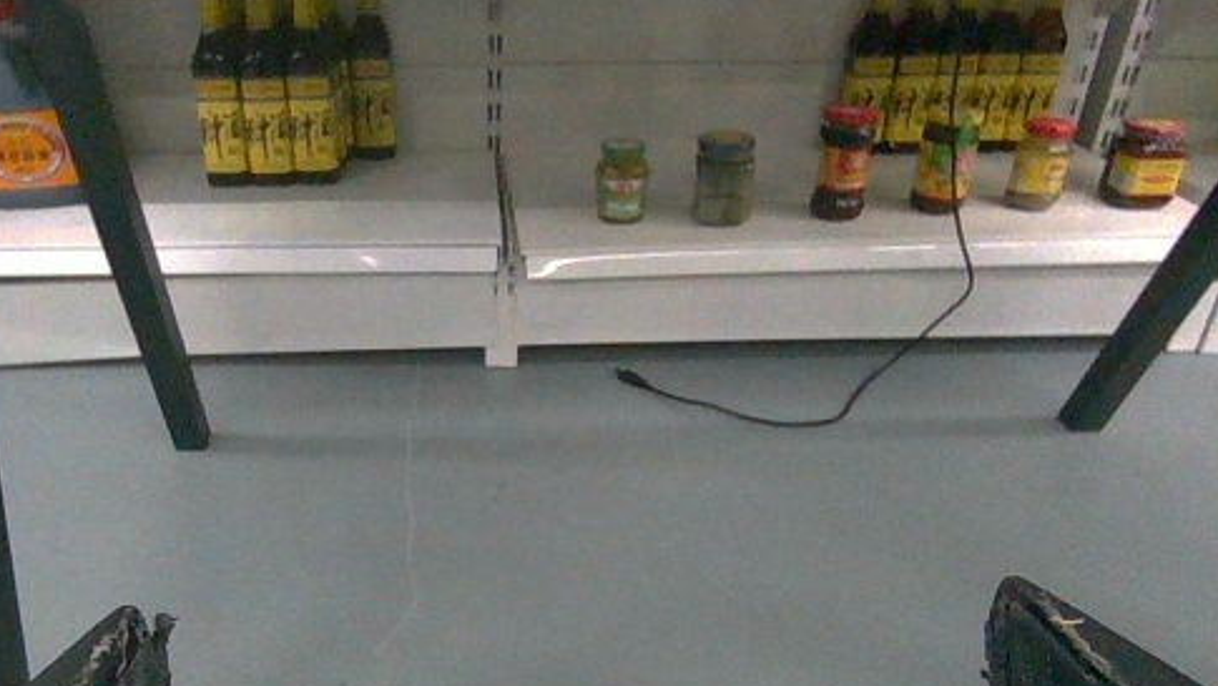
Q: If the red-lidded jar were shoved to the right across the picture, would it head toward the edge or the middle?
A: The edge
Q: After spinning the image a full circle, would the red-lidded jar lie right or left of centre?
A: Right
